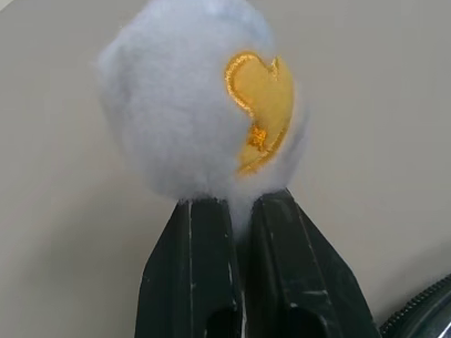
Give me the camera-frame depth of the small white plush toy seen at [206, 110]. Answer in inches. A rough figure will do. about 3 inches
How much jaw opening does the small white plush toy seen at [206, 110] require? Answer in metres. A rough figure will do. about 0.05 metres
